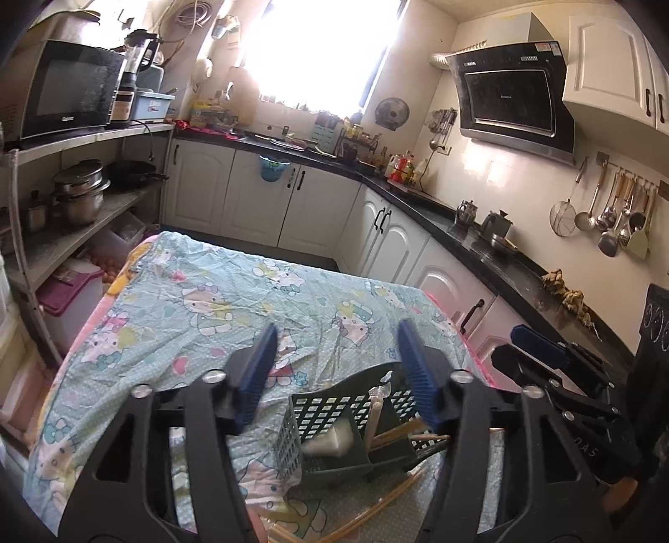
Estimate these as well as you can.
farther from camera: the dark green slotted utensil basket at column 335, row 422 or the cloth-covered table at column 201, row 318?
The cloth-covered table, by depth.
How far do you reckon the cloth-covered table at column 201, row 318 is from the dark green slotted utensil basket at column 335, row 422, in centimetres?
I'd say 27.1 centimetres.
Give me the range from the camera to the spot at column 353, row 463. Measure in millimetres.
Roughly 183 millimetres from the viewpoint.
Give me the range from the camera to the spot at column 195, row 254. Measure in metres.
It's roughly 0.506 metres from the lens.
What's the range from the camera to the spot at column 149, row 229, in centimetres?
Roughly 109.3 centimetres.
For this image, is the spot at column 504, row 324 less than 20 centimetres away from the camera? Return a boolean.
False
